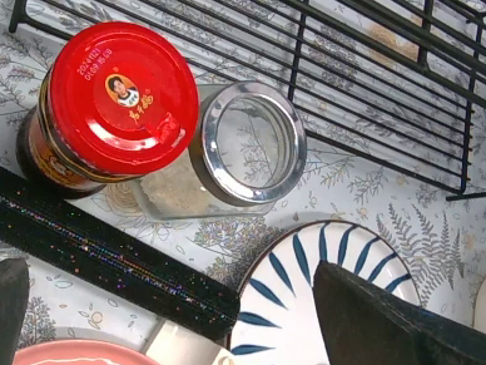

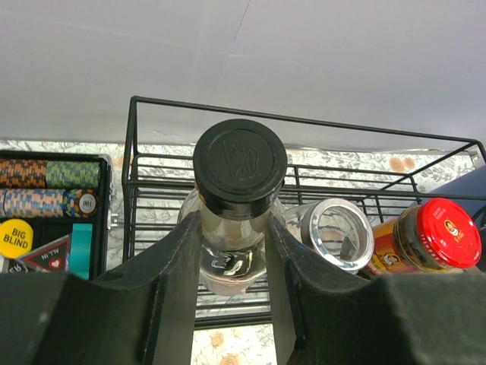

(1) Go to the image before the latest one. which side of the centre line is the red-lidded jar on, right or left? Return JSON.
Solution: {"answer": "left"}
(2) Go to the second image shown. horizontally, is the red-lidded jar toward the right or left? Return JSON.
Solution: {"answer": "right"}
